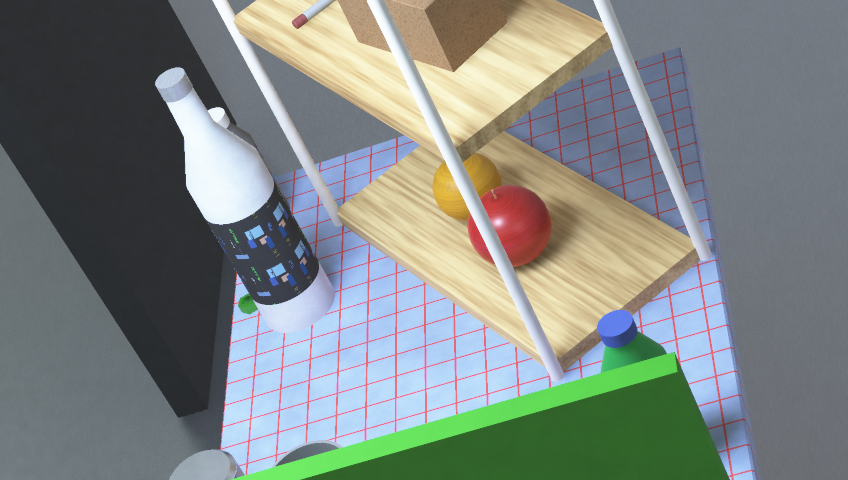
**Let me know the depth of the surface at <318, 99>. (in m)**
Roughly 3.94 m.

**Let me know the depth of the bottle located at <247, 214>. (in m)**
Roughly 2.06 m.

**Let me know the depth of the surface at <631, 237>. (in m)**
Roughly 2.04 m.

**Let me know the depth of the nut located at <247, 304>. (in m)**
Roughly 2.20 m.

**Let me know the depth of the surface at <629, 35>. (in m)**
Roughly 3.71 m.

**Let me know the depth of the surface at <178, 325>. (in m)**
Roughly 3.37 m.

